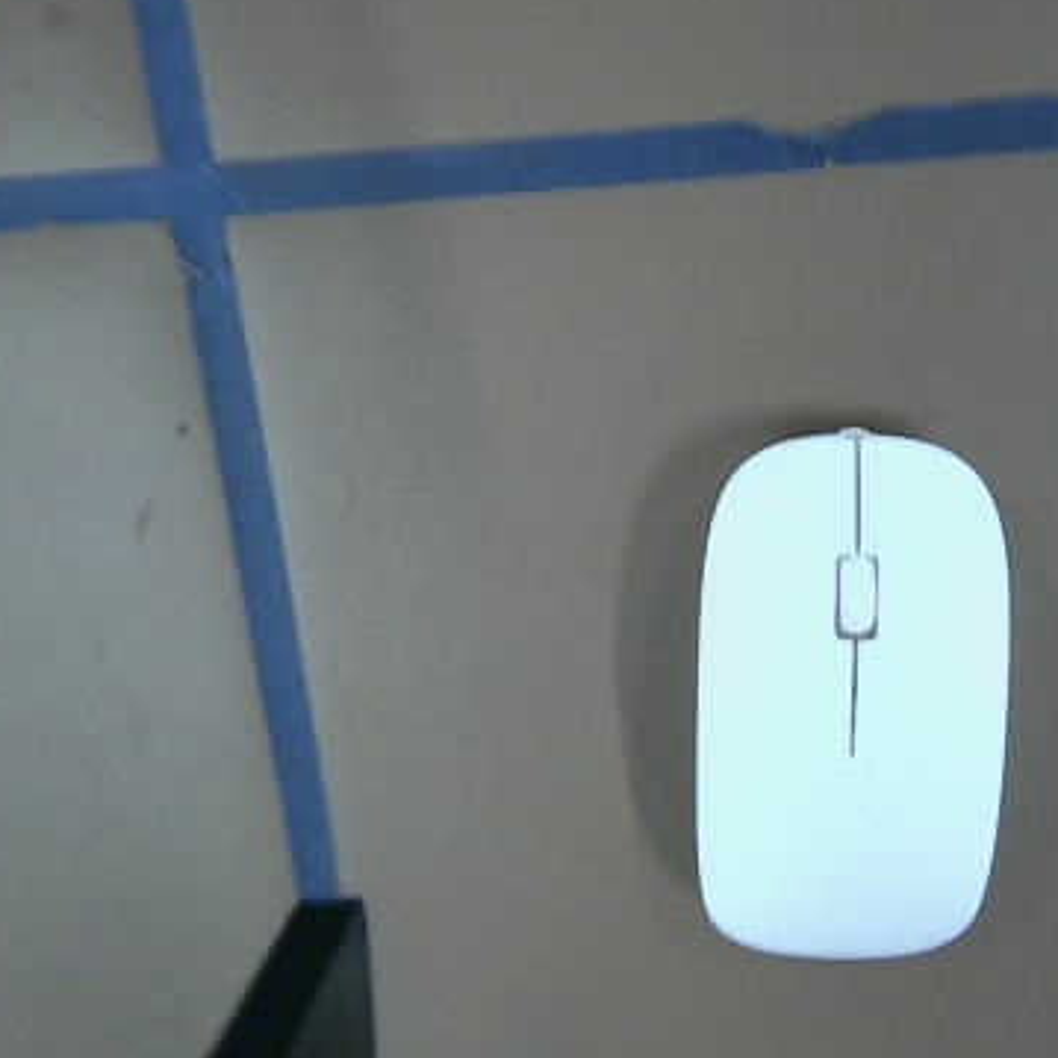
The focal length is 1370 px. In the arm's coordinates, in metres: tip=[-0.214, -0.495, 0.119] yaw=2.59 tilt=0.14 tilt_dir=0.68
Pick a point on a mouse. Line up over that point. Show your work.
Mouse: at (853, 696)
Where the gripper would land: (764, 617)
Offset right in the image ~ 0.017 m
Offset up in the image ~ -0.016 m
Image right, in the arm's axes = (cos(yaw), sin(yaw)) = (cos(2.59), sin(2.59)) = (-0.852, 0.524)
Image up, in the arm's axes = (-sin(yaw), cos(yaw)) = (-0.524, -0.852)
Move = offset right * image right + offset up * image up = 0.017 * (-0.852, 0.524) + (-0.016) * (-0.524, -0.852) = (-0.006, 0.023) m
Target = tip + move = (-0.214, -0.495) + (-0.006, 0.023) = (-0.220, -0.472) m
Distance to move = sqrt((-0.006)**2 + 0.023**2) = 0.024 m
Already lined up (within 0.02 m)? 0.024 >= 0.02, so no
